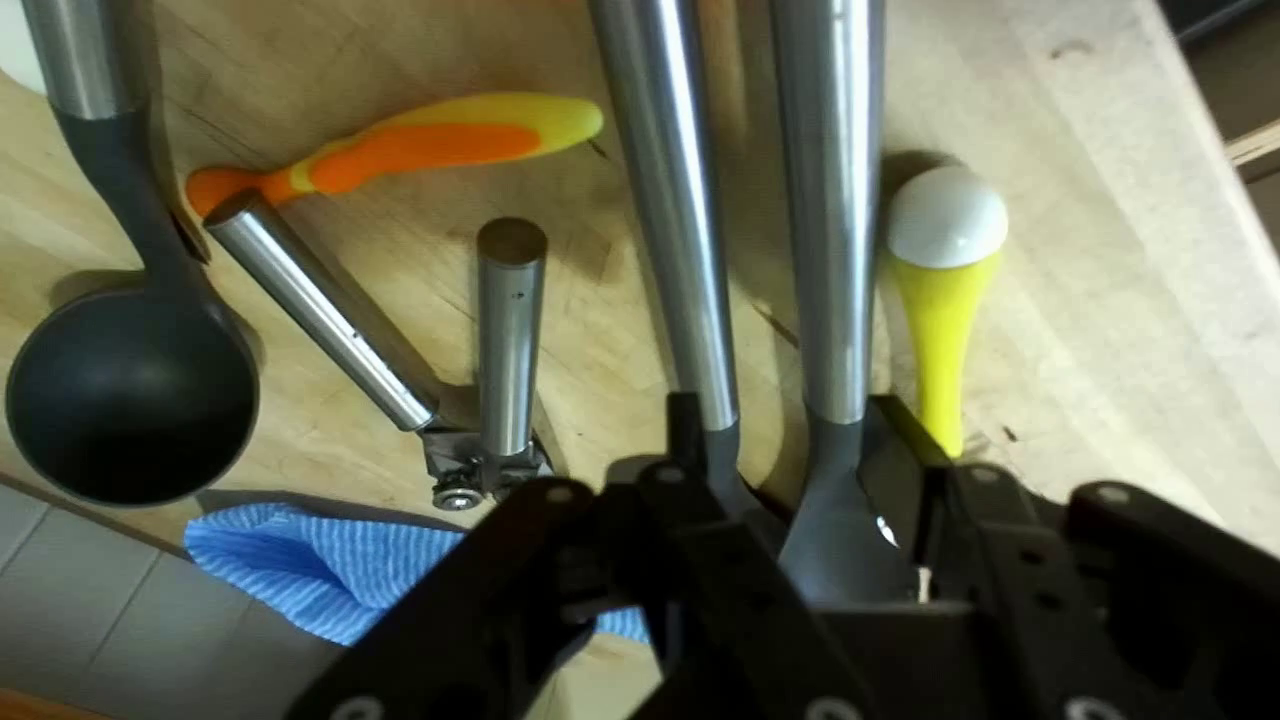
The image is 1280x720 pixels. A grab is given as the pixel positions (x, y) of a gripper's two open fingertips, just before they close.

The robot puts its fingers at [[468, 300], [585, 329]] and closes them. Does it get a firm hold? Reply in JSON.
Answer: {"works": true}

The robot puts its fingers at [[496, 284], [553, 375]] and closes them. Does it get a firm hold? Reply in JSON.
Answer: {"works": false, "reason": "too_narrow"}

